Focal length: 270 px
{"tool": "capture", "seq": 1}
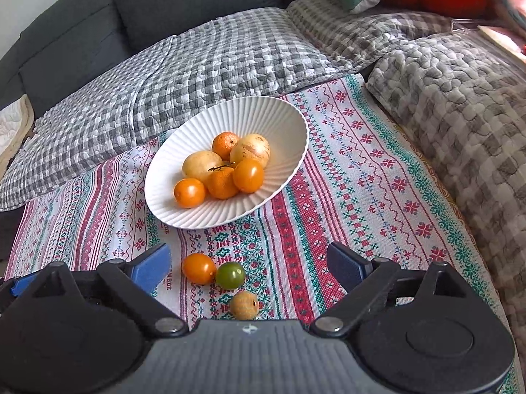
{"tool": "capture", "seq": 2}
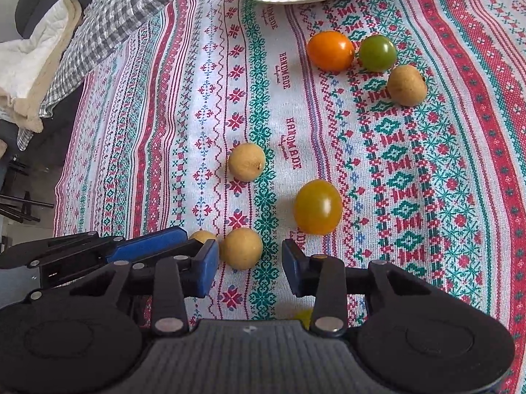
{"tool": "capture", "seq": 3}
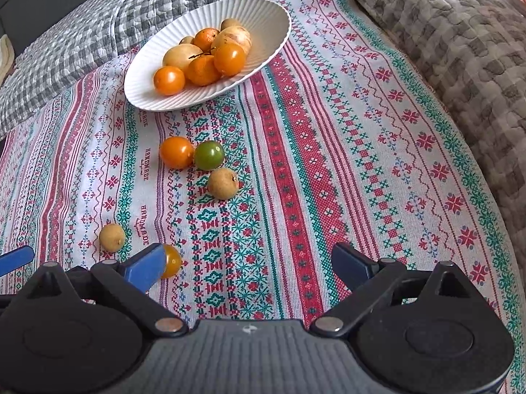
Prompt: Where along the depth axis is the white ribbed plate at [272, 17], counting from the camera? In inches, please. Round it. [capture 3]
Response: Measured from the camera, the white ribbed plate at [272, 17] is 11 inches away.

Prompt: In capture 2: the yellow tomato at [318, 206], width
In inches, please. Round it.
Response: Edge to edge, the yellow tomato at [318, 206] spans 1 inch.

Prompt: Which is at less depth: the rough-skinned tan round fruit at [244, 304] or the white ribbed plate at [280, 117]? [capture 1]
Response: In the comparison between the rough-skinned tan round fruit at [244, 304] and the white ribbed plate at [280, 117], the closer to the camera is the rough-skinned tan round fruit.

